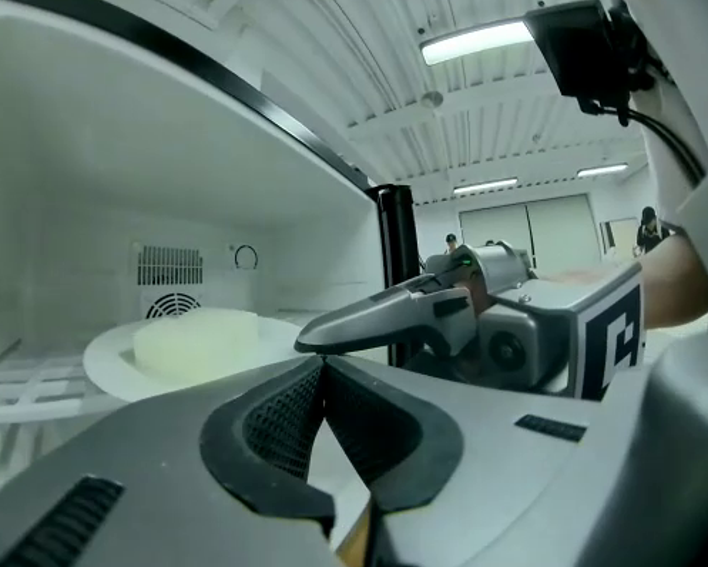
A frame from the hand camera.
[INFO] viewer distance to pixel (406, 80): 2.39 m
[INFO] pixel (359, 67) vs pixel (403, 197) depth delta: 1.78 m
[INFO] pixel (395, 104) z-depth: 2.93 m
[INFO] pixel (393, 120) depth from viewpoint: 3.12 m
